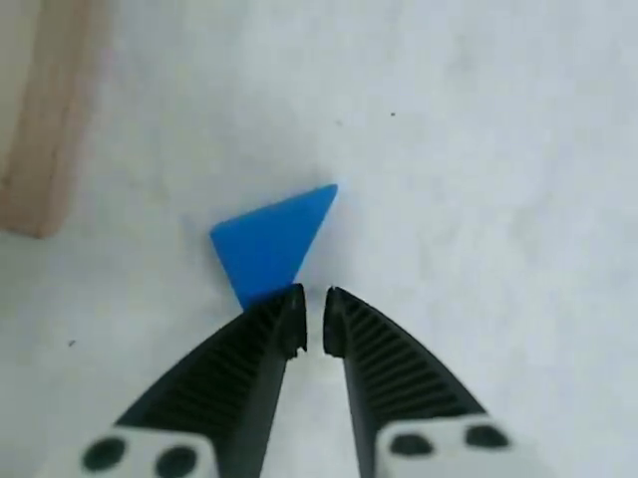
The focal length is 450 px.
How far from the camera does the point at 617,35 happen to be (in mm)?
106

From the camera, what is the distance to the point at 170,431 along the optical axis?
0.078m

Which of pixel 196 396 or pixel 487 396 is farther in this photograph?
pixel 487 396

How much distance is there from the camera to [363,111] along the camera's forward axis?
0.364 ft

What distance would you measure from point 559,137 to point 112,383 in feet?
0.459

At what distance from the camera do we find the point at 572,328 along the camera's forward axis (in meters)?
0.125

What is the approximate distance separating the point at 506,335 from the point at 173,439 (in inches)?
3.57

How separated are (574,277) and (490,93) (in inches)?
2.13

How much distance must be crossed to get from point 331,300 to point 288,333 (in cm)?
1.4

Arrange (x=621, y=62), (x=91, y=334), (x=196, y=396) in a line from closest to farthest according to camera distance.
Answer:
(x=196, y=396), (x=621, y=62), (x=91, y=334)

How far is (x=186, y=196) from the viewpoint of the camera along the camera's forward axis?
4.62 inches

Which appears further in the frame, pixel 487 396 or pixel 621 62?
pixel 487 396

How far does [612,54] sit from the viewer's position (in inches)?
4.20

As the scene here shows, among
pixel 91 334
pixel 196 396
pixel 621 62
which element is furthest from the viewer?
pixel 91 334

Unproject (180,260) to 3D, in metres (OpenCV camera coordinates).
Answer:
(-0.041, 0.006, 0.122)

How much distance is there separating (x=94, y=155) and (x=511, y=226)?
0.109 meters

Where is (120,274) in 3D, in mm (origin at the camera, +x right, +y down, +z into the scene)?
(-58, 10, 124)

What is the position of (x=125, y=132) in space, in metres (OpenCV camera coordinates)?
(-0.052, -0.027, 0.114)

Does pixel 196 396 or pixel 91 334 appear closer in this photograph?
pixel 196 396

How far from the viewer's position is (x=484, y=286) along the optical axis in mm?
122

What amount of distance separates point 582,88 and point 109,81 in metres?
0.115

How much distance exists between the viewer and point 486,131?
112mm

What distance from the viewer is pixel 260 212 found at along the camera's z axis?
0.113 metres
